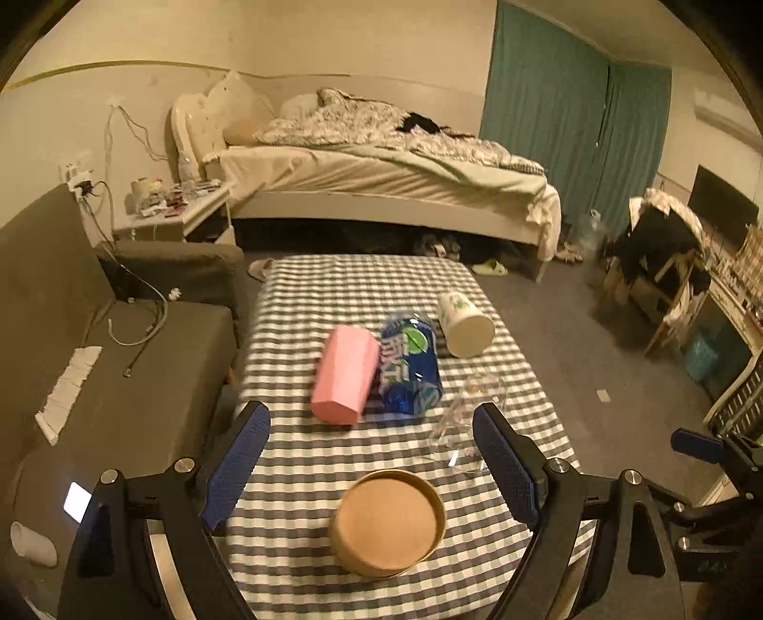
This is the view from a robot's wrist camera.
### If the pink cup at pixel x=345, y=375 rolls and bumps the white cup at pixel x=465, y=325, does the white cup at pixel x=465, y=325 get pushed right or left as the camera sees it?
A: left
B: right
B

### For a person standing opposite the camera and facing it, which side of the pink cup at pixel x=345, y=375 is the white cup at pixel x=465, y=325 on from their point of view, right or left?
A: right
B: left
B

### At a constant speed, which of the brown paper cup at pixel x=387, y=522 or the pink cup at pixel x=345, y=375 would the camera reach sooner if heading straight for it?
A: the brown paper cup
B: the pink cup
A

### In a nearest-first ordering of the brown paper cup at pixel x=387, y=522 and the white cup at pixel x=465, y=325 by distance from the camera, would placing the white cup at pixel x=465, y=325 second be correct or wrong?
A: correct
B: wrong
A

